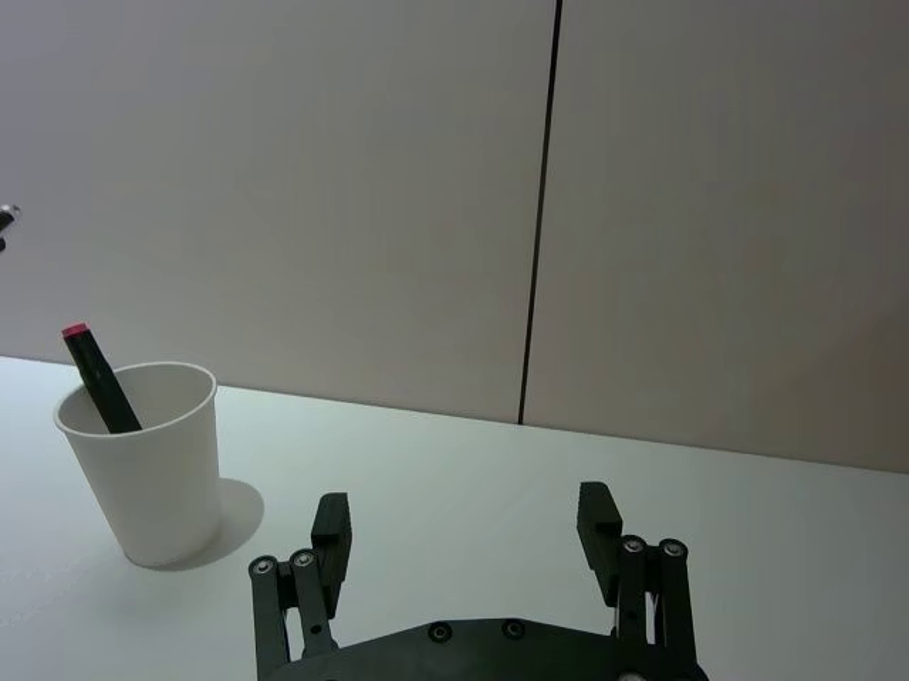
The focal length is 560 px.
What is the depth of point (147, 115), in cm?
46.7
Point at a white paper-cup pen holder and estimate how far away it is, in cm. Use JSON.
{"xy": [147, 461], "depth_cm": 31.6}
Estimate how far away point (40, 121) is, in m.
0.484
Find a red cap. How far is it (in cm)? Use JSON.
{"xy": [75, 331], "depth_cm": 34.3}
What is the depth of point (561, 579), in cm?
37.2
